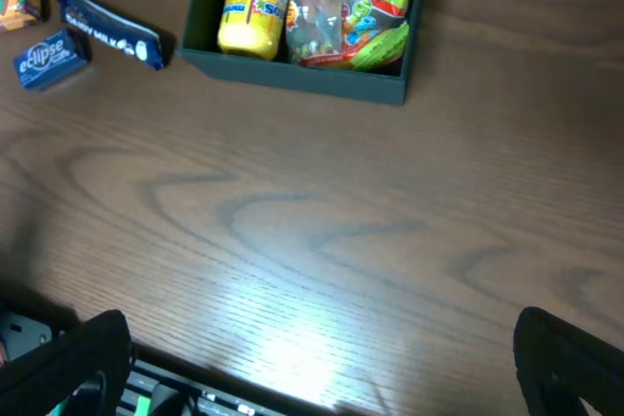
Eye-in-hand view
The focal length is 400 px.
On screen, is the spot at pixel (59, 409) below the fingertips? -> Yes
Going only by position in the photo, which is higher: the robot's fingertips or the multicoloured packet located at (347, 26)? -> The multicoloured packet located at (347, 26)
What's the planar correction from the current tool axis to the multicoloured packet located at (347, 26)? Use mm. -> Right by 27 millimeters; up by 62 millimeters
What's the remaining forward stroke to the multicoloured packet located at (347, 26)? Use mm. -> 319 millimeters
